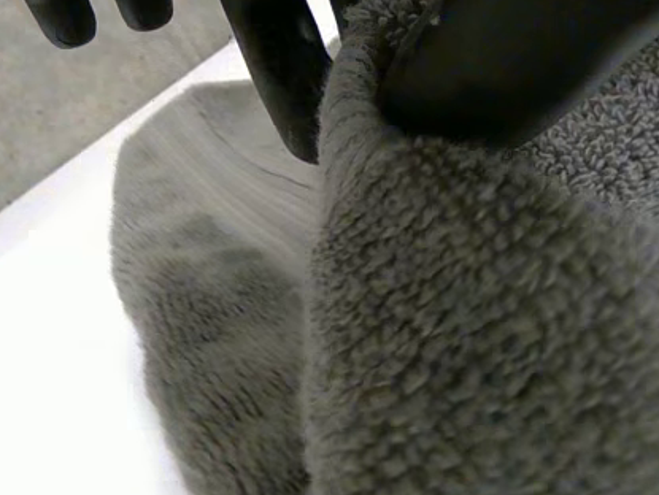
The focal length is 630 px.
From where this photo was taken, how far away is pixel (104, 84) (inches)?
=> approximately 23.3 inches
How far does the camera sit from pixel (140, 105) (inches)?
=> approximately 24.1 inches
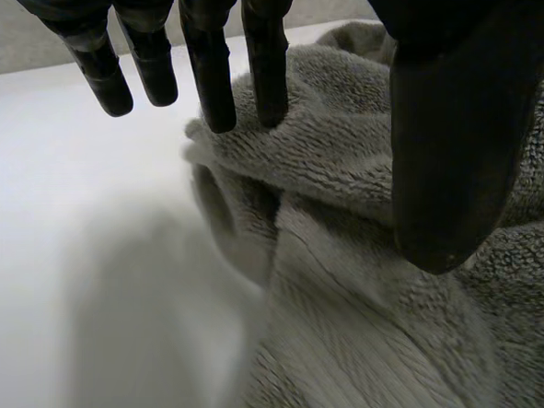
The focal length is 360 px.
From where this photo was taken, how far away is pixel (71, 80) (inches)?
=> approximately 21.2 inches
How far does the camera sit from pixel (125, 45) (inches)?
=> approximately 26.1 inches
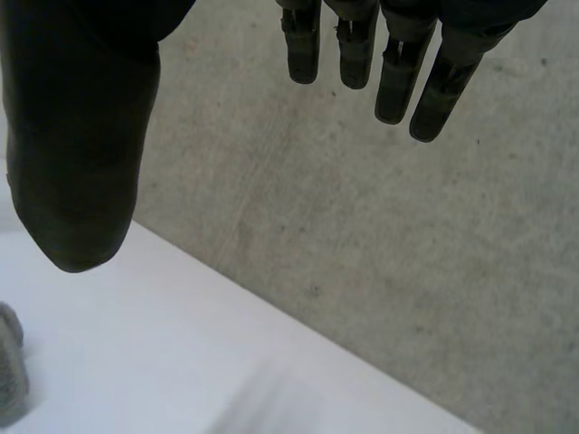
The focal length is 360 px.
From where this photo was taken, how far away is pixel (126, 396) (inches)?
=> approximately 15.4 inches
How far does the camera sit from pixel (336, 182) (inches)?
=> approximately 26.4 inches
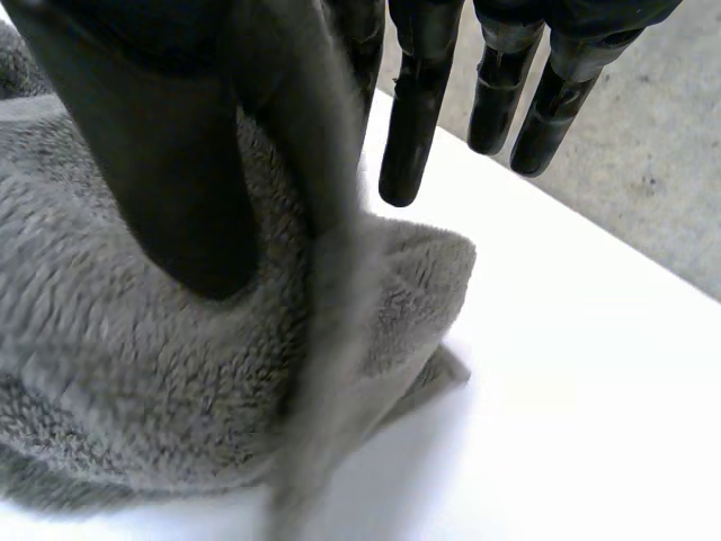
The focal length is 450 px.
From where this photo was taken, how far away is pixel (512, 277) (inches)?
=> approximately 15.5 inches
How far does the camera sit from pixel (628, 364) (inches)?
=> approximately 13.9 inches
